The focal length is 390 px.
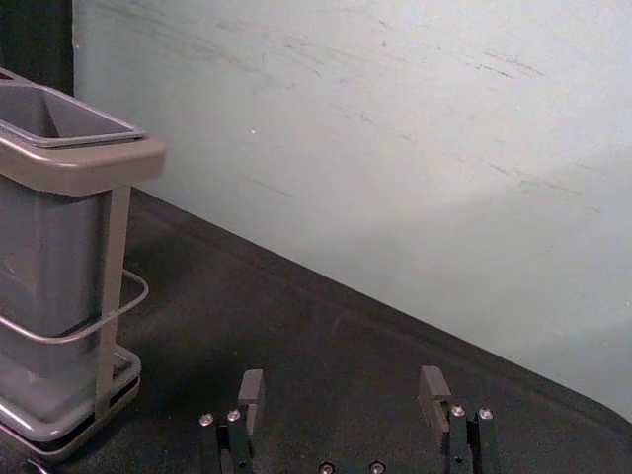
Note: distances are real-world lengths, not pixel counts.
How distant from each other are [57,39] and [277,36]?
0.435m

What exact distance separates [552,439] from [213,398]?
0.919 ft

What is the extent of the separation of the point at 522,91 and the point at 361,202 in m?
0.305

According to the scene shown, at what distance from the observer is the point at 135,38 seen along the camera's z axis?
73.4 centimetres

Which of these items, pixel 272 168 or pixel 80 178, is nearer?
pixel 80 178

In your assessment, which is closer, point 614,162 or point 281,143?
point 614,162

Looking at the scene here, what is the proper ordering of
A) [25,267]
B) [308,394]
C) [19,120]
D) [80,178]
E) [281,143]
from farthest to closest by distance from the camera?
[281,143] > [308,394] > [19,120] > [25,267] > [80,178]

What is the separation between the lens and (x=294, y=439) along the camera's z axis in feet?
0.840

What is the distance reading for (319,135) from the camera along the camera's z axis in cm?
69.2

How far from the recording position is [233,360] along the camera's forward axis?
0.966ft

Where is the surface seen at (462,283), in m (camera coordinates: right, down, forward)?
(0.267, 0.083, 0.705)

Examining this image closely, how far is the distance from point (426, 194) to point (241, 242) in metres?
0.366

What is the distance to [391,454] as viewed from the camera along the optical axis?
0.269 meters

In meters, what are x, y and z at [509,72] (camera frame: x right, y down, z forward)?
(0.286, -0.245, 0.571)

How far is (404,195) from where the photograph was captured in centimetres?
68.3

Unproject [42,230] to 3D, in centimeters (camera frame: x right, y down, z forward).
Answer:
(-10.3, -0.3, 14.5)

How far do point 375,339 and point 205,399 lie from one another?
16.8cm

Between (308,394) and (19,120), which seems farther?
(308,394)

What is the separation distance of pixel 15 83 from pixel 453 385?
14.38 inches

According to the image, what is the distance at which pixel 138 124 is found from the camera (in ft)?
2.620

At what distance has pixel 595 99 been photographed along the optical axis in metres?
0.549

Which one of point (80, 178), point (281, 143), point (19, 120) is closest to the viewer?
point (80, 178)

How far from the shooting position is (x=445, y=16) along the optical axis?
0.570 metres
